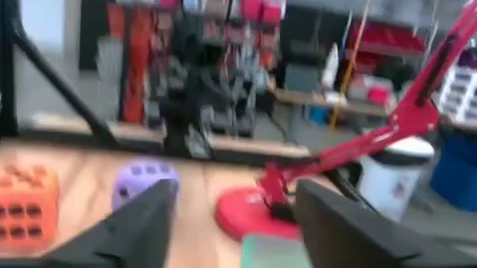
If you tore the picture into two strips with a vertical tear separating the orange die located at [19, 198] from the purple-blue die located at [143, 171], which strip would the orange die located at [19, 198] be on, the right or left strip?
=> left
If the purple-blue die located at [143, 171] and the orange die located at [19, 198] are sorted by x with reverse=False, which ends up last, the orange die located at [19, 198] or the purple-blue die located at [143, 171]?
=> the purple-blue die
